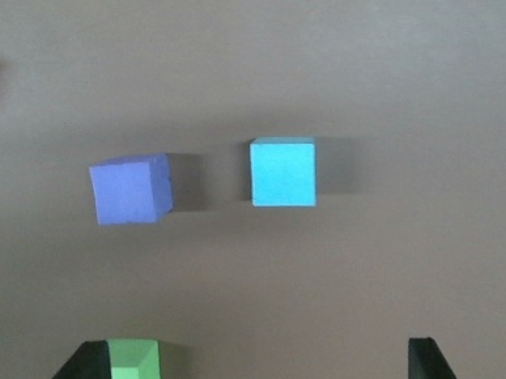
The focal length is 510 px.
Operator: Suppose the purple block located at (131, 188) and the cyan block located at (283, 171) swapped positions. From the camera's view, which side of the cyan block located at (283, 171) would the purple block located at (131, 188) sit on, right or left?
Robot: Right
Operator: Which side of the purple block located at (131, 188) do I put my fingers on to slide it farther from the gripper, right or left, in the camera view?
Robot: Right
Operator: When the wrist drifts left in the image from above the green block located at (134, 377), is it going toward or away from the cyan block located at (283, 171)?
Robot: Away from
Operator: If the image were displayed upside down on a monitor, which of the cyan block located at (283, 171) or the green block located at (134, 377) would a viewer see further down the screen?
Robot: The cyan block
